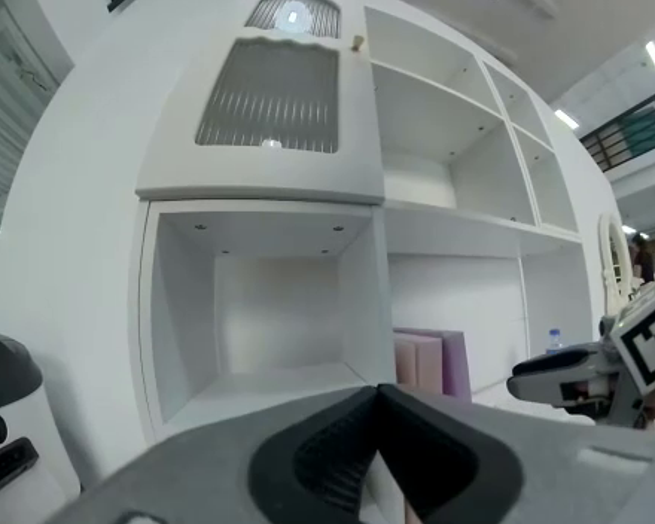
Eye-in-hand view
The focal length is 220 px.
Which lies at the greater depth: pixel [291, 366] or pixel [441, 378]?

Pixel [291, 366], it's more distant.

Am I right that pixel [526, 241] is closer to the camera than pixel [515, 282], or not? Write 1 for yes and 0 for no.

1

What's the depth of pixel [377, 252] in this frame?

Pixel [377, 252] sits about 26.9 cm away.

How far is pixel [521, 238] from me, looking through this camera?

Roughly 40.6 cm from the viewpoint.

Depth reading at pixel [265, 359]?

Its depth is about 46.6 cm.

